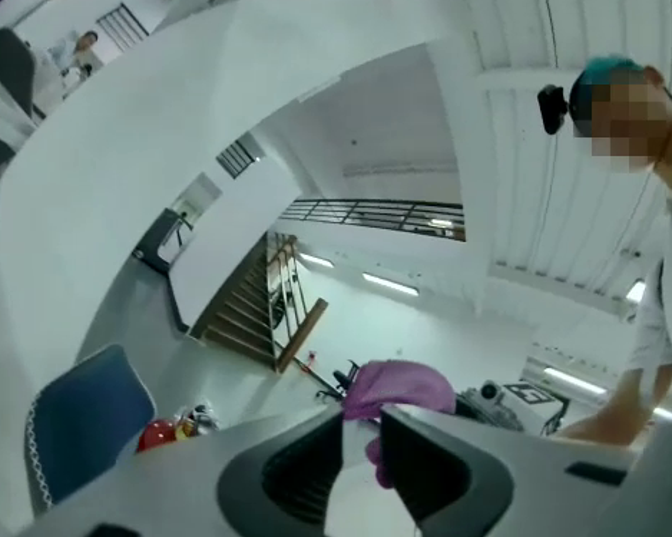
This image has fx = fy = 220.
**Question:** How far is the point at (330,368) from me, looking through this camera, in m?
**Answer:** about 3.55 m

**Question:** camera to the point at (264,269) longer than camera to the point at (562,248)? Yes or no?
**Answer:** yes

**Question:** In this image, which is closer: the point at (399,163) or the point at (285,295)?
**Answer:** the point at (285,295)

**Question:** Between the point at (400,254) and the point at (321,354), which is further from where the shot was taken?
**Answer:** the point at (321,354)

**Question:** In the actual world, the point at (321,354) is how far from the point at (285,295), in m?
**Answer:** about 1.26 m

